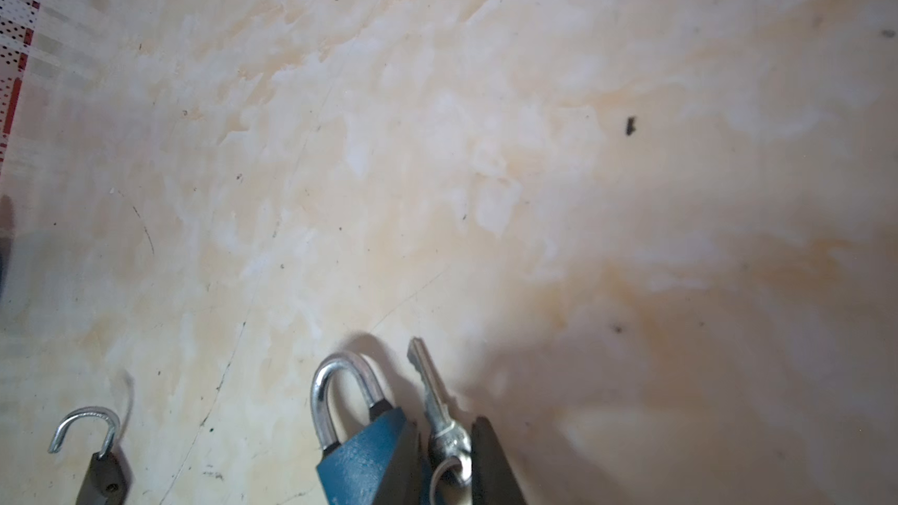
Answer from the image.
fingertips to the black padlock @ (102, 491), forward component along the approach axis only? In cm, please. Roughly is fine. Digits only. 5
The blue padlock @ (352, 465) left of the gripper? Yes
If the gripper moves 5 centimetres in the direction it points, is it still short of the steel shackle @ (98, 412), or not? Yes
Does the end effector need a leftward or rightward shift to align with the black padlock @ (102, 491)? left
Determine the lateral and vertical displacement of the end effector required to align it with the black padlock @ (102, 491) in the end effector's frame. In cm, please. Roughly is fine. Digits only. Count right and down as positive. [-18, 11]
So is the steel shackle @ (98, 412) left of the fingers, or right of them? left
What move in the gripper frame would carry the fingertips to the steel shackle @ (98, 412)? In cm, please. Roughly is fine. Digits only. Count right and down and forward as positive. [-19, 8, 8]
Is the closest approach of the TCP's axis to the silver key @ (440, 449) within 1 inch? Yes
